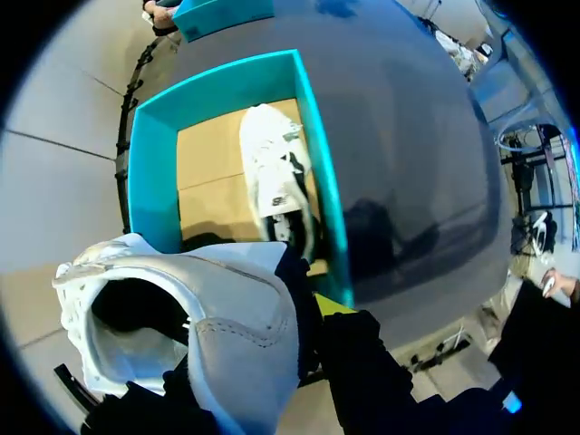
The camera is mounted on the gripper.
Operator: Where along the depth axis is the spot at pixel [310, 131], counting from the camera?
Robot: 9.9 inches
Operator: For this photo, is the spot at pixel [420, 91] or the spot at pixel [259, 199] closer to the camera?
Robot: The spot at pixel [259, 199]
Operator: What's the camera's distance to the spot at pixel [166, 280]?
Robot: 2.6 inches
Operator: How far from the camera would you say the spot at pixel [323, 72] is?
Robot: 13.3 inches
